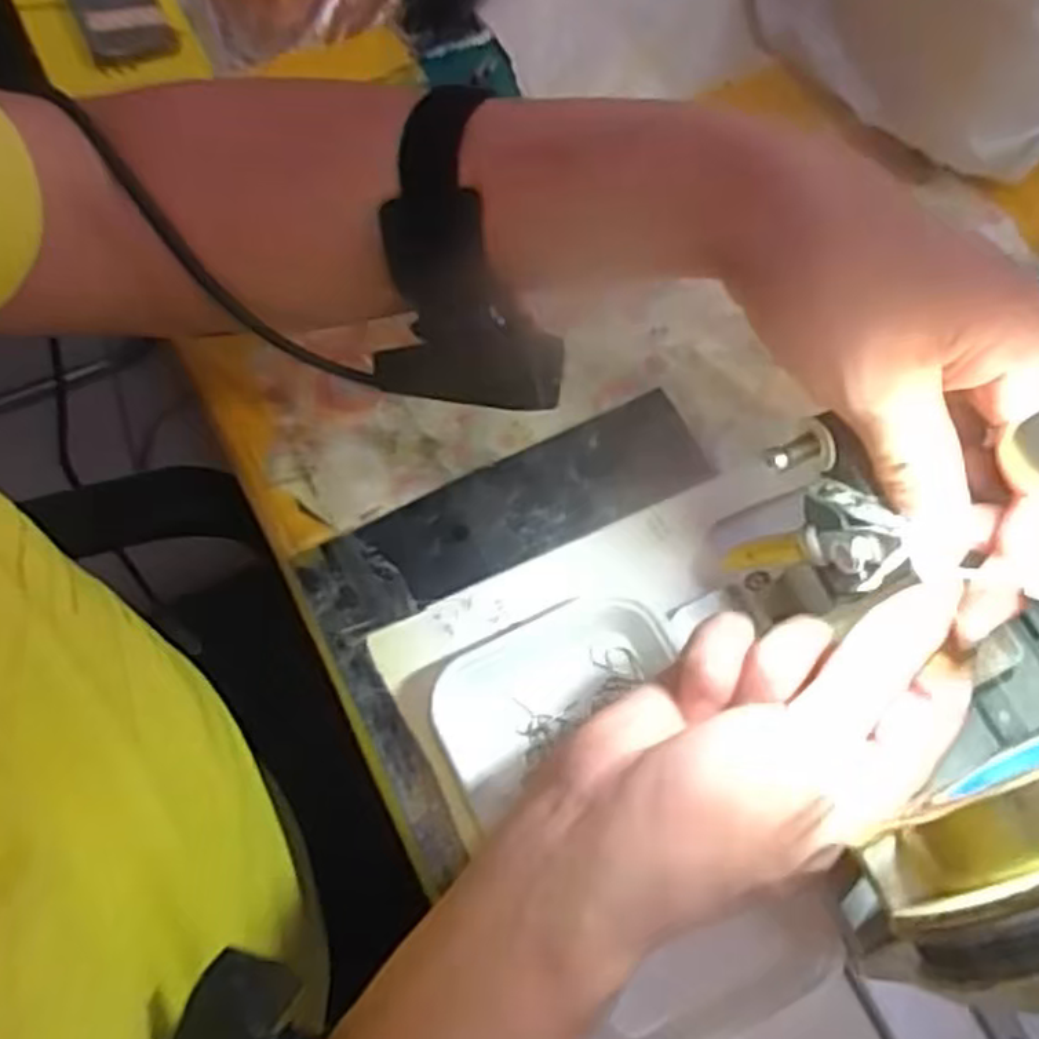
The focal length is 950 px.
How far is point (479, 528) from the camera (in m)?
0.45
